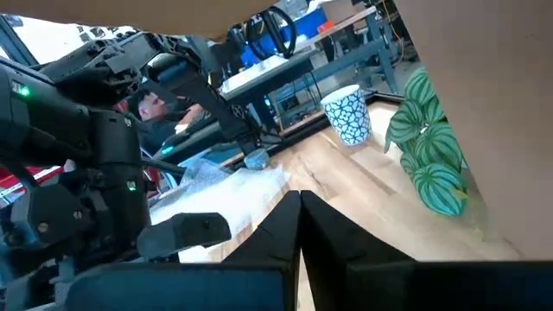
Compared with the surface at (484, 223), is the surface at (126, 161) closer to the camera?
=> yes
Please report the distance between the lens and the surface at (498, 157). Roughly is fine.
=> 7 in
How much distance separates the camera from the surface at (127, 210)? Roughly is fine.
=> 8 in
How long would a straight line from the surface at (484, 223) to the surface at (146, 236) be? Roughly is fine.
=> 12 in
How much farther than the surface at (146, 236) is the surface at (73, 121) from the camera? Roughly is fine.
=> 1 in
What distance is the surface at (93, 199) from the camera at? Roughly is fine.
=> 8 in
